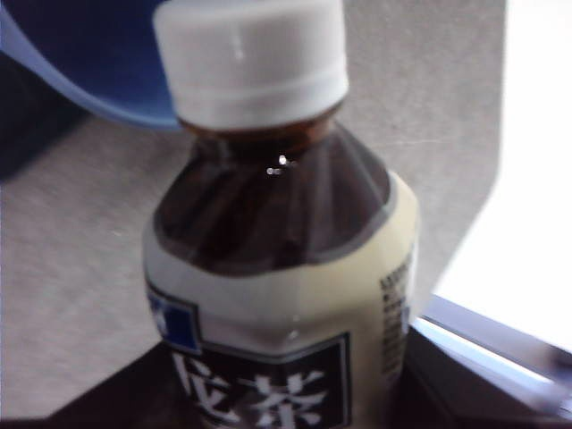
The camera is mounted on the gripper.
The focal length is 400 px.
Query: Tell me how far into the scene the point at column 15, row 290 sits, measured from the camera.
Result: Around 19.9 cm
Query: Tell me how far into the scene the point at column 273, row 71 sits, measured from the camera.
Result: Around 6.5 cm
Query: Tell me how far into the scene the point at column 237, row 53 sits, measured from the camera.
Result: Around 6.4 cm
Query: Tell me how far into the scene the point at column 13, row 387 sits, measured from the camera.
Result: Around 21.3 cm
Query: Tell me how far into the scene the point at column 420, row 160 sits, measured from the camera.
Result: Around 50.9 cm
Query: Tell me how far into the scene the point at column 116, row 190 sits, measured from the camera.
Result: Around 22.0 cm
